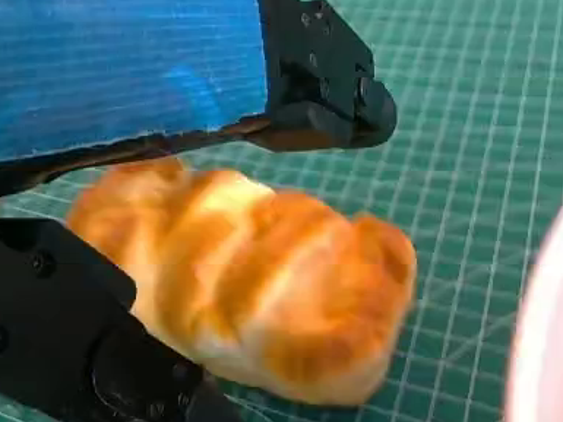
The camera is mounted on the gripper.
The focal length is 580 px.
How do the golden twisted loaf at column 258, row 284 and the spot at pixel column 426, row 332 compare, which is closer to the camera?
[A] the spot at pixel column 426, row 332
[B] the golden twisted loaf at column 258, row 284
B
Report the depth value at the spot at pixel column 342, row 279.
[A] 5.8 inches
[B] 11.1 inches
A
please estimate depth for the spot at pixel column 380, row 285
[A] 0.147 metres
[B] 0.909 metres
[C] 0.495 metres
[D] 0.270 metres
A
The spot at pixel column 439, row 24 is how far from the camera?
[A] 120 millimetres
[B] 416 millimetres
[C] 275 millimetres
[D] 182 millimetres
C
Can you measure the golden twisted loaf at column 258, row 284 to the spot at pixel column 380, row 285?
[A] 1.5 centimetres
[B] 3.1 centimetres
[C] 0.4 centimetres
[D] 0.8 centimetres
B
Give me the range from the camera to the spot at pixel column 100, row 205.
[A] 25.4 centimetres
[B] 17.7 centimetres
B
